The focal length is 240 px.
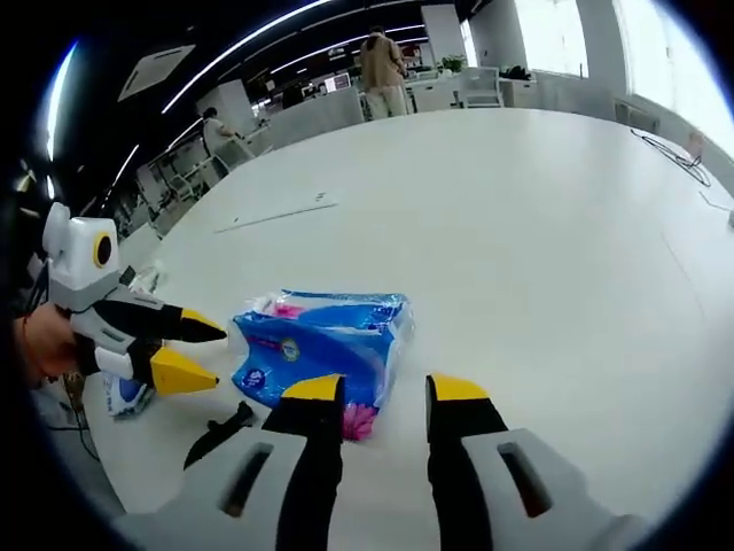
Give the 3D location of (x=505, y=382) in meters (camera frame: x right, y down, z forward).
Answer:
(0.078, 0.072, 0.124)

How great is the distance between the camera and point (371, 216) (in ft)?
0.951

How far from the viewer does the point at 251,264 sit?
11.26 inches

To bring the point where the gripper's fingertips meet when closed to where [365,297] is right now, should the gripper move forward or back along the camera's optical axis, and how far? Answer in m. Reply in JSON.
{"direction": "forward", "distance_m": 0.069}

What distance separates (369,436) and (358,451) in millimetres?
13

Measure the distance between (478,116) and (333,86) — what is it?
9.783 ft

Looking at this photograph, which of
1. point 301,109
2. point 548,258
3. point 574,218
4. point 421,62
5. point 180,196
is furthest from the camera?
point 421,62

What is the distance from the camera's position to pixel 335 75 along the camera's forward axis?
2433 millimetres

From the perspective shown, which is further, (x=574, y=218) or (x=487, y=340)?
(x=574, y=218)

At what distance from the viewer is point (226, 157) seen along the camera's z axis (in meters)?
1.983

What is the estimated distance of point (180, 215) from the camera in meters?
3.438

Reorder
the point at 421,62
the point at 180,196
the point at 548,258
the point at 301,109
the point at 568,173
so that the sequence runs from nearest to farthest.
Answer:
the point at 548,258 < the point at 568,173 < the point at 301,109 < the point at 180,196 < the point at 421,62

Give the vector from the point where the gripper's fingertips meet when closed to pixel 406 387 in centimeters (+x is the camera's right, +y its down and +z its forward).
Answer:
(0.6, 2.1, 1.4)

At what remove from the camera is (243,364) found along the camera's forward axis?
16.8 centimetres

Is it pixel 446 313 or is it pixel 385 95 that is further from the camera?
pixel 385 95

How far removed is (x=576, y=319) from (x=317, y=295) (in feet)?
0.724

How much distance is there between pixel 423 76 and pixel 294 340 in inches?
172.74

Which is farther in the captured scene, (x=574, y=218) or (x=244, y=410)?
(x=574, y=218)

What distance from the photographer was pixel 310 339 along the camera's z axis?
0.157 metres

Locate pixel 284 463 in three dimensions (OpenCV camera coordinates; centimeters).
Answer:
(-2.4, 5.0, 4.4)

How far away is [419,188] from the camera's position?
12.19 inches

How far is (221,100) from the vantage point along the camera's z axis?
3387 mm

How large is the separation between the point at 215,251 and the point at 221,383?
0.268 metres

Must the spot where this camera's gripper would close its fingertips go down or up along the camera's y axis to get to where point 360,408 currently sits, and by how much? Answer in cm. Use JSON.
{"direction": "down", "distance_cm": 2.9}

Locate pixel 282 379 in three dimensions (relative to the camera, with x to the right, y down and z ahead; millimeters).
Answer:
(-72, 83, 157)

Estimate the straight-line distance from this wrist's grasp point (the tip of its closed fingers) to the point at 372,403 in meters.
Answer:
0.030

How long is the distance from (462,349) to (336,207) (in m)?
0.256
